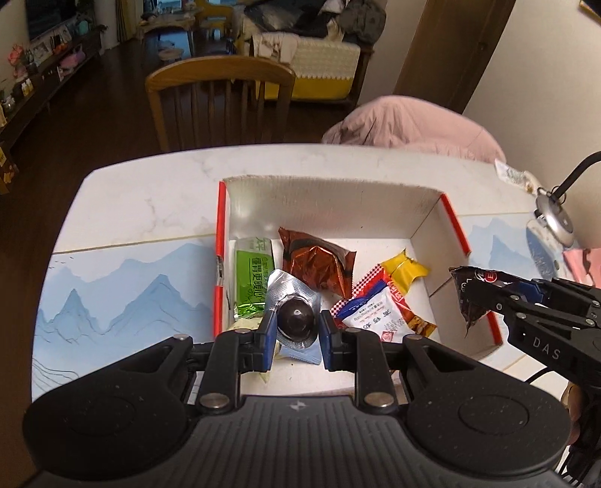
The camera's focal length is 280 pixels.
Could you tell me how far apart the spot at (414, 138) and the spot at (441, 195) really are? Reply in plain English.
Taking depth into account, the spot at (414, 138) and the spot at (441, 195) are 18.0 inches apart.
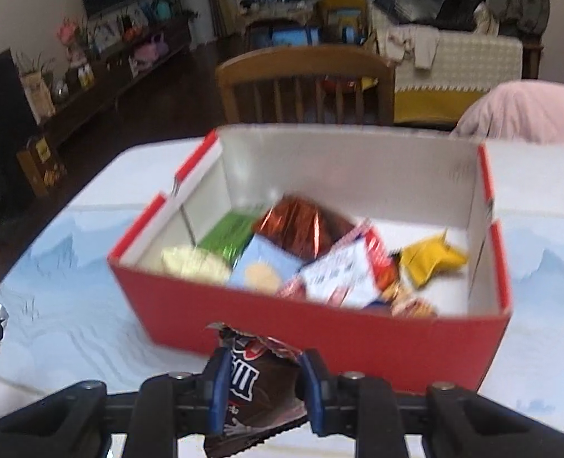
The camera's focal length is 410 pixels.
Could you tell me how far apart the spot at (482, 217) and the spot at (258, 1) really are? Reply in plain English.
Taking depth into account, the spot at (482, 217) and the spot at (258, 1) are 147.9 inches apart.
